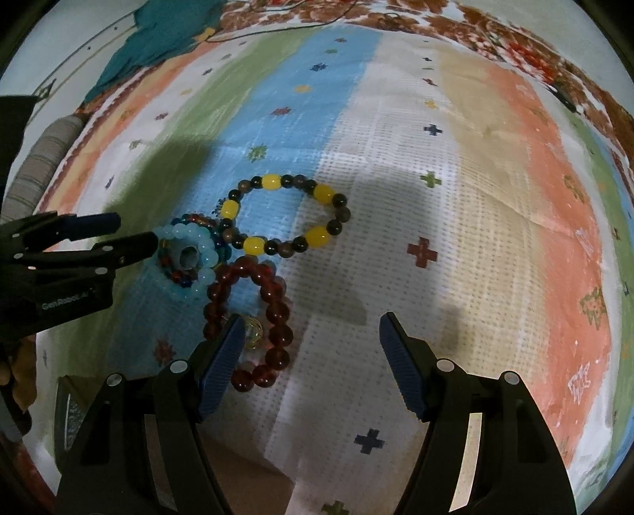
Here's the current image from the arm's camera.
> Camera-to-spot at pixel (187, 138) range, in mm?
212 mm.
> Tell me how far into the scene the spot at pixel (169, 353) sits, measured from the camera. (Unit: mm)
135 mm.
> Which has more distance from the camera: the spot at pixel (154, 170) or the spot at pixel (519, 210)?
The spot at pixel (154, 170).
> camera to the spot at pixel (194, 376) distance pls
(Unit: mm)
68 mm.
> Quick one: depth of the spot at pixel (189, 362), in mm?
73 mm.
